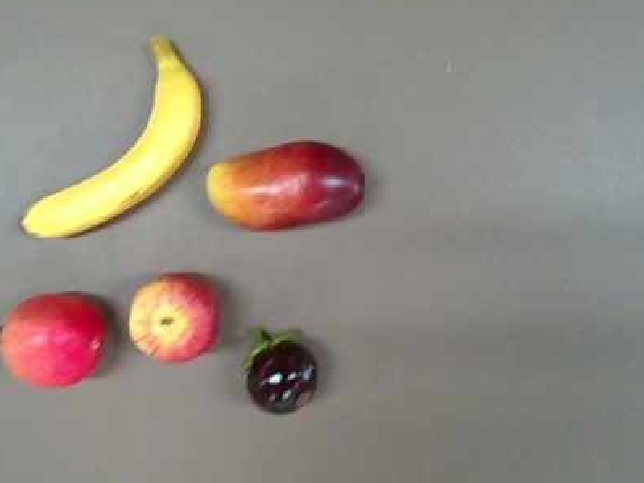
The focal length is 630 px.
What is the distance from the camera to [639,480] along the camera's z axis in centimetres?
54.8

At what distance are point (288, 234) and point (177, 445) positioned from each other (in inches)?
8.40

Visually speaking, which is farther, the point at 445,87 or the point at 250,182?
the point at 445,87

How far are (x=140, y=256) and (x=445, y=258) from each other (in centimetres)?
25.8

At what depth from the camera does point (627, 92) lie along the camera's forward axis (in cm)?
52.6

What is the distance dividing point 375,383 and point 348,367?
2.8 centimetres

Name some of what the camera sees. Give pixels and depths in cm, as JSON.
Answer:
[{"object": "apple", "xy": [174, 316], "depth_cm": 46.7}, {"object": "banana", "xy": [121, 163], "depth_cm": 49.3}]

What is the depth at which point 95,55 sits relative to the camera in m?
0.515

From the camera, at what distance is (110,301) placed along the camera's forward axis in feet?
1.735

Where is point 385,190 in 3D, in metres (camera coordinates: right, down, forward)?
(0.052, -0.041, 0.527)

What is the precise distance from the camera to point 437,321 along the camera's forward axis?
1.756 ft

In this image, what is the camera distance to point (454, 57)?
0.521 metres

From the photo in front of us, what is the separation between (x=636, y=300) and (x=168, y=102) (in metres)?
0.418

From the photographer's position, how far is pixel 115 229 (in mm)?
525

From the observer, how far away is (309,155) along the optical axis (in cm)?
47.3

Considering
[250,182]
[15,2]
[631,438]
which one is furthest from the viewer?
[631,438]

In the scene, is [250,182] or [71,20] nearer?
[250,182]

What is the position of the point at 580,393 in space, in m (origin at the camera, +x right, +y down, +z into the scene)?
(0.222, 0.132, 0.542)
